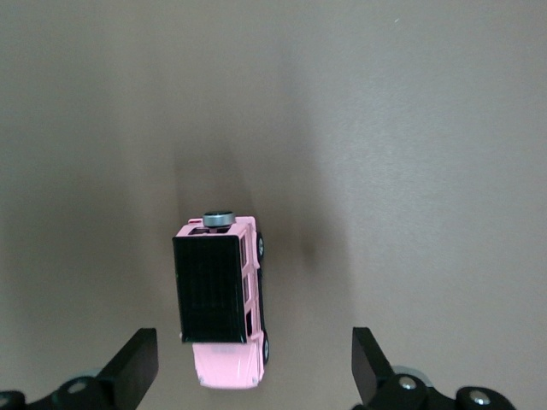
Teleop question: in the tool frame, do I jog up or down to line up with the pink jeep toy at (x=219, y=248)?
up
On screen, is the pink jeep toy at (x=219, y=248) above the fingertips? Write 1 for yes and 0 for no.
1
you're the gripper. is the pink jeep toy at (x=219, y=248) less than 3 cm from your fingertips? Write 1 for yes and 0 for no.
0
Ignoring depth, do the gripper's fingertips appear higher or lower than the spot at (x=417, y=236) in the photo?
lower
